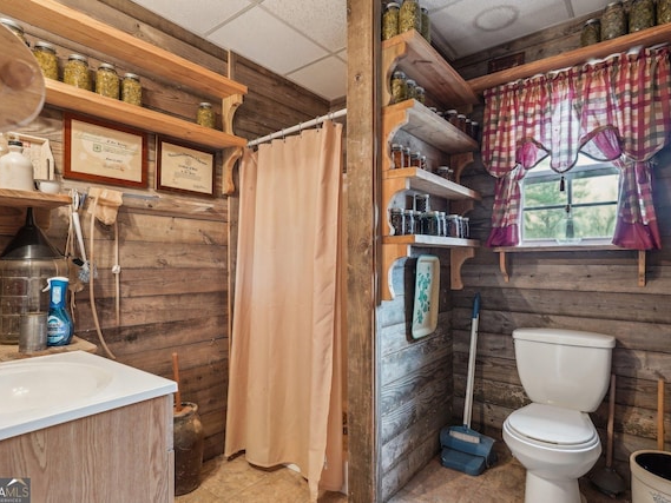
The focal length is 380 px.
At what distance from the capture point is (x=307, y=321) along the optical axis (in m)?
1.99

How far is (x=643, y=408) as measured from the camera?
6.32ft

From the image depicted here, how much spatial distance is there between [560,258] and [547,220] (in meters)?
0.24

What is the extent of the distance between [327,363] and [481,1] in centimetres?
199

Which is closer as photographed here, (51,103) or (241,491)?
(51,103)

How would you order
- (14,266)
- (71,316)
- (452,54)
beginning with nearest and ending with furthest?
(14,266) < (71,316) < (452,54)

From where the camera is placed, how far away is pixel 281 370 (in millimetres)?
2095

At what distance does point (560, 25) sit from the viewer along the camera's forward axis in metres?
2.17

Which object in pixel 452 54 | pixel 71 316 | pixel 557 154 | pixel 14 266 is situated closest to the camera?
pixel 14 266

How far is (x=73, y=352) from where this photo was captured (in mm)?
1337

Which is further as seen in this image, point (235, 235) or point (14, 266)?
point (235, 235)

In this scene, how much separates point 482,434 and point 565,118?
1.89m

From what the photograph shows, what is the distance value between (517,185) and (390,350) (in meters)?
1.22

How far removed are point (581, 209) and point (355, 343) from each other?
150cm

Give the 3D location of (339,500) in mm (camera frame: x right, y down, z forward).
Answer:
(17, 1224, 1861)

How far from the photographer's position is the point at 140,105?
72.6 inches

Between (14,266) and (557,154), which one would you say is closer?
(14,266)

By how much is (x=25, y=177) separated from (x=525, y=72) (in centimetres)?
239

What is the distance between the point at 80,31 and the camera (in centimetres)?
159

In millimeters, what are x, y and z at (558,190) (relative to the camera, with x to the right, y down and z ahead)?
(1296, -356, 2212)

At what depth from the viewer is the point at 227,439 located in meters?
2.20

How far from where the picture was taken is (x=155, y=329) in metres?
1.99

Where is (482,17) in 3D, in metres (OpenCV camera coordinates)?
(0.80, -1.28, 2.07)
